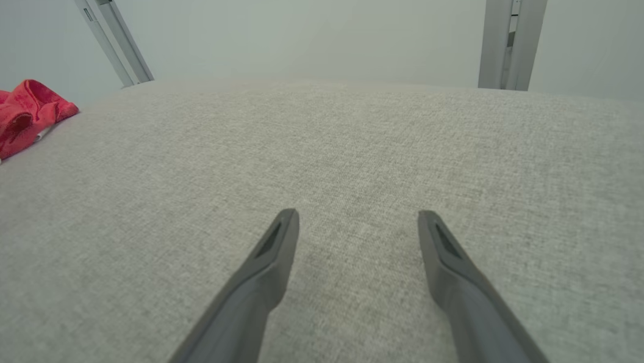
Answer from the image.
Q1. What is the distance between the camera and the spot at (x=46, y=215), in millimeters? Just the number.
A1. 195

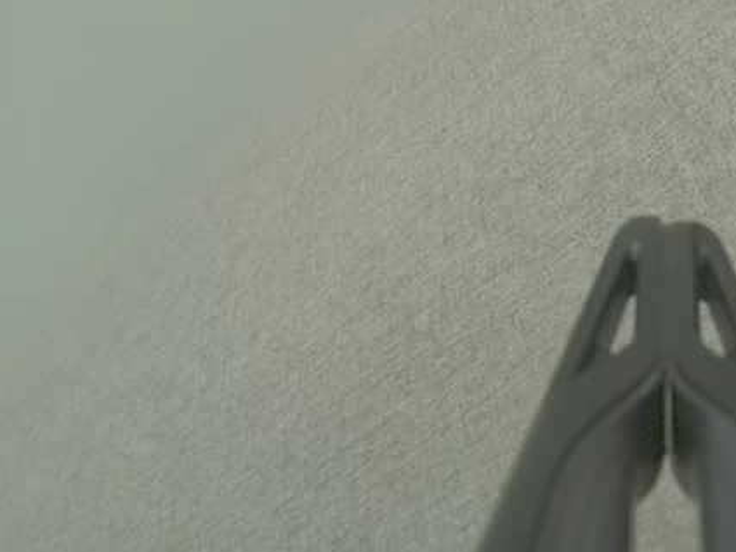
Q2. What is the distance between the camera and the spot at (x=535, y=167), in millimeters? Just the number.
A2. 241

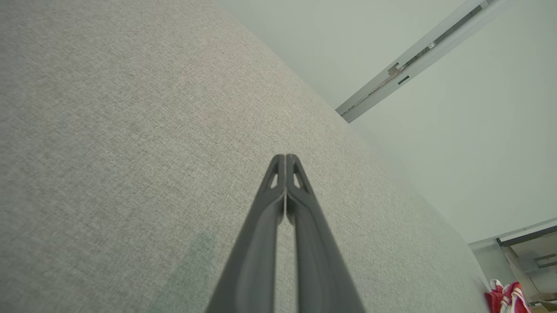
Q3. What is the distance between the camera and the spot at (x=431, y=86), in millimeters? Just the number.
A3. 655

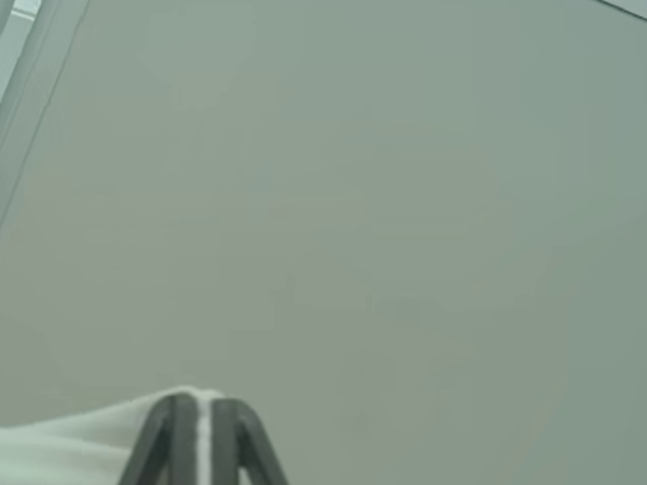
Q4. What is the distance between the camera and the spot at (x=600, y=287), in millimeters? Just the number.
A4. 593

